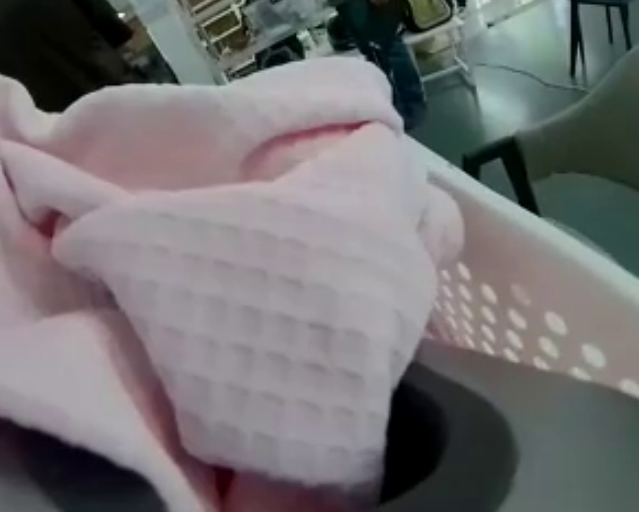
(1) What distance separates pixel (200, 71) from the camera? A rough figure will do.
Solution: 210 centimetres
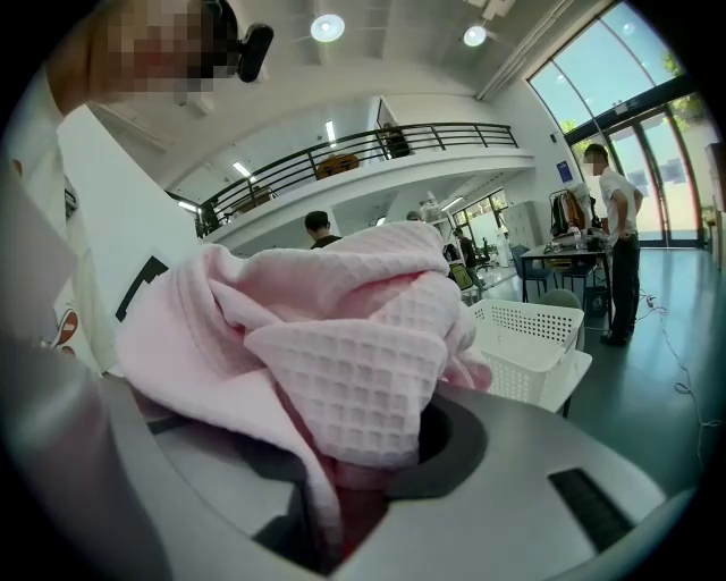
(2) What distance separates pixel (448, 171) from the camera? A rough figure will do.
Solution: 275 centimetres
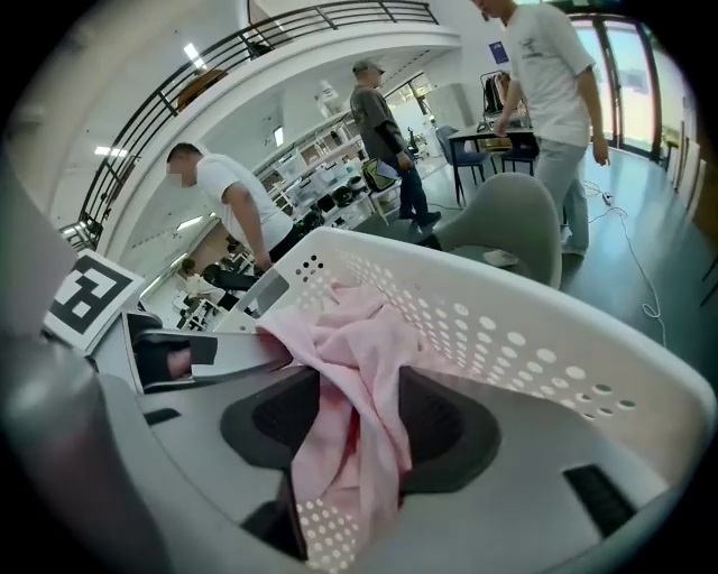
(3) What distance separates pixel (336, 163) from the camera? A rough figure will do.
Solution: 213 centimetres
